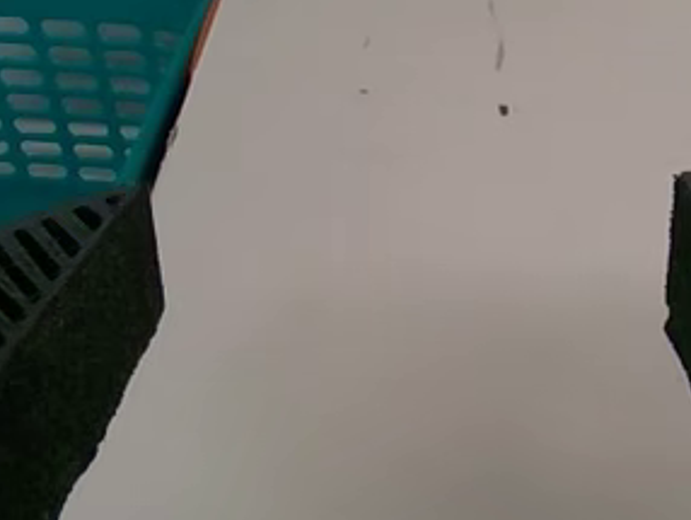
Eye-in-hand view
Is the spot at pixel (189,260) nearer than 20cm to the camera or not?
no
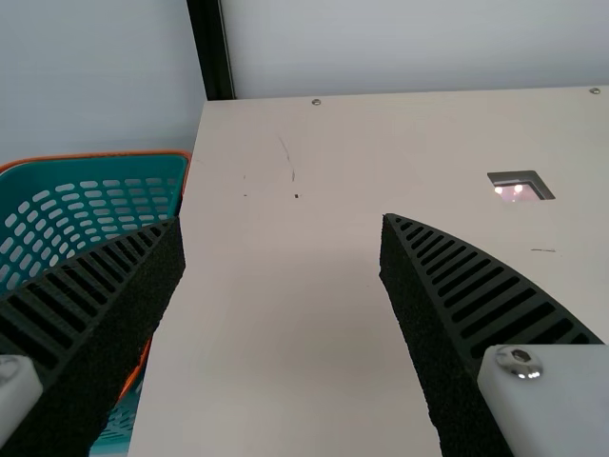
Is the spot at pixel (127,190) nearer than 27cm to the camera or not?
no
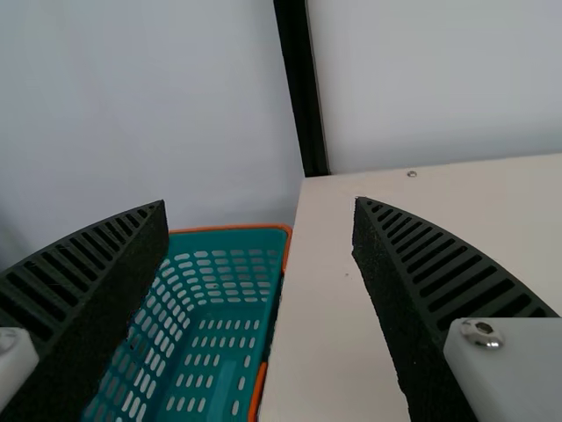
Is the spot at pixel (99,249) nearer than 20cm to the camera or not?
yes
